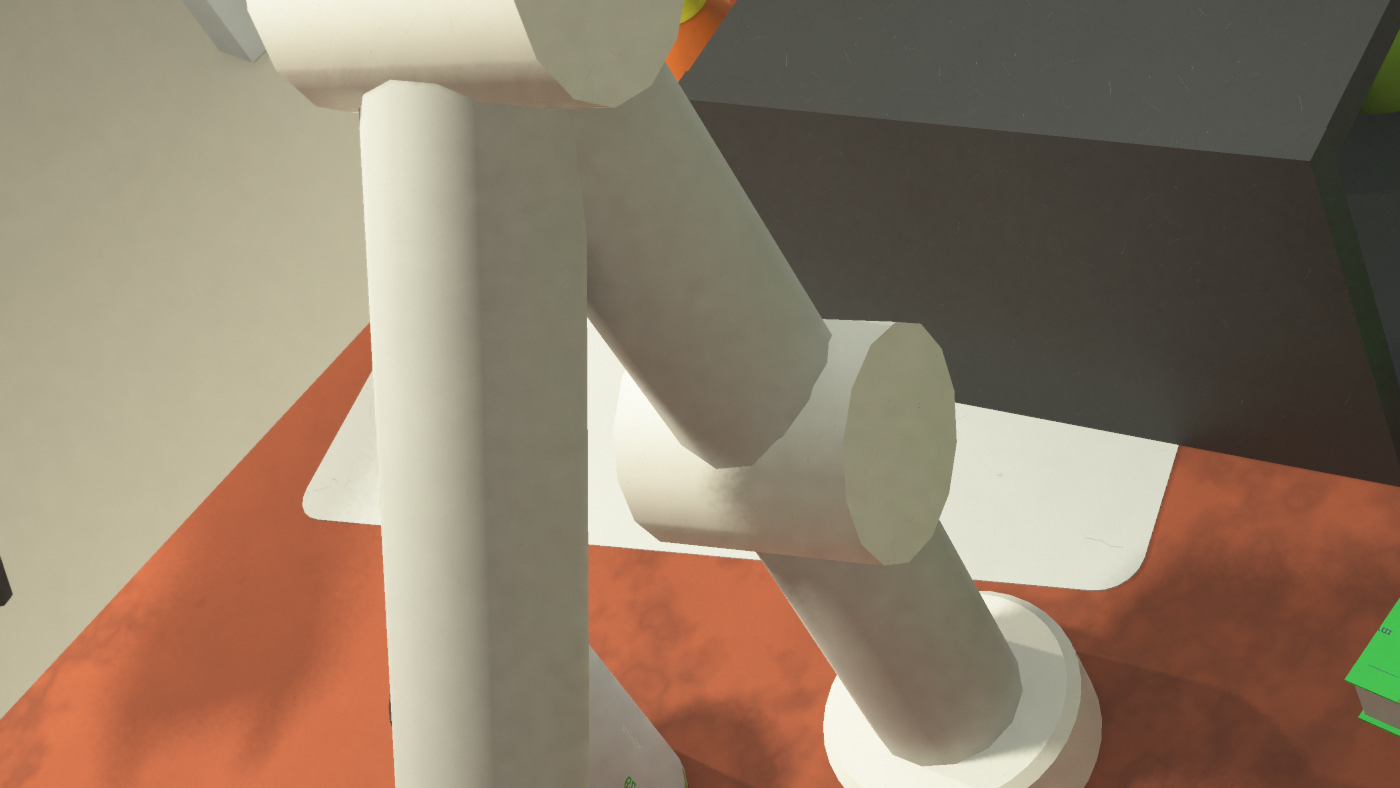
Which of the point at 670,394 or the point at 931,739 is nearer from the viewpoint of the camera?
the point at 670,394

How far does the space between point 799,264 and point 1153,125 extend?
8.02 inches

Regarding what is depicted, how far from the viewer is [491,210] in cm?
52.3

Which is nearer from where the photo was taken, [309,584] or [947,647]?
[947,647]

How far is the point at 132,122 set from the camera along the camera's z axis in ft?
9.414

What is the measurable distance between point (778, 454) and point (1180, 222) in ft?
0.623

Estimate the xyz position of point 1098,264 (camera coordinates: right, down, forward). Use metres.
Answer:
(0.143, -0.046, 0.772)

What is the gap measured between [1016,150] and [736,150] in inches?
5.17

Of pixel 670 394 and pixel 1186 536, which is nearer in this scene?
pixel 670 394

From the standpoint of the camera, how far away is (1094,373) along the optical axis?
831mm

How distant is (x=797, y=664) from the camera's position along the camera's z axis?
2.790 feet

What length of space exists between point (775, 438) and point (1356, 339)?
23.1 cm

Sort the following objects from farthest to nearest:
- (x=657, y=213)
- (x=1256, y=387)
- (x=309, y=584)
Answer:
(x=309, y=584)
(x=1256, y=387)
(x=657, y=213)

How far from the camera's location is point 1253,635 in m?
0.775

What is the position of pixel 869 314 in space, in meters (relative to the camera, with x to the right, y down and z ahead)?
(0.069, -0.033, 0.881)

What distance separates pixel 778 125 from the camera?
2.637 ft

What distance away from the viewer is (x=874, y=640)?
2.283ft

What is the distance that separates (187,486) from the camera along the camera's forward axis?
2327mm

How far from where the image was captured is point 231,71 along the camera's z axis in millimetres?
2849

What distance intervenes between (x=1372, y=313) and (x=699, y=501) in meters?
0.252

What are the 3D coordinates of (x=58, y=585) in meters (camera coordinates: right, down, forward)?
(-0.688, 0.206, 2.309)

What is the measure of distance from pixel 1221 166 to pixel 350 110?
29.7cm

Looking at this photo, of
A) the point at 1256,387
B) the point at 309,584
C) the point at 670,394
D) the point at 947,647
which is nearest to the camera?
the point at 670,394
